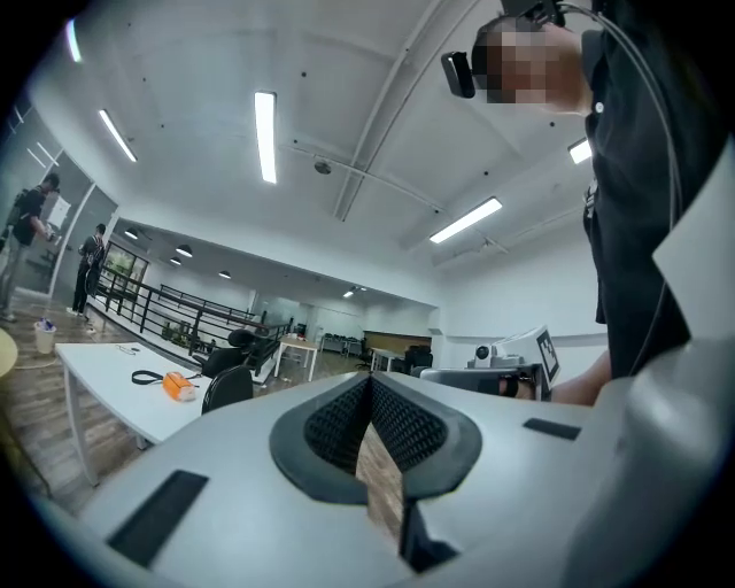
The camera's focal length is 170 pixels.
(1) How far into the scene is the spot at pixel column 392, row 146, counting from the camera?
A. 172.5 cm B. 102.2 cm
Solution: A
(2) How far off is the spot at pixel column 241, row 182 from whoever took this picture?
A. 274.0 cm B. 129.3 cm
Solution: A
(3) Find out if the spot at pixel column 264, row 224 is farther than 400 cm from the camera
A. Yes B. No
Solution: B
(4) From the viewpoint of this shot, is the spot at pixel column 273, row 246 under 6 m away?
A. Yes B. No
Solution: A
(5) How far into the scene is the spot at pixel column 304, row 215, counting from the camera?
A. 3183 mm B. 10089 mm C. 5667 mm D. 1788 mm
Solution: A
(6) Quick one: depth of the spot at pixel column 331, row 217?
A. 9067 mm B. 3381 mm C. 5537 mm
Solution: B
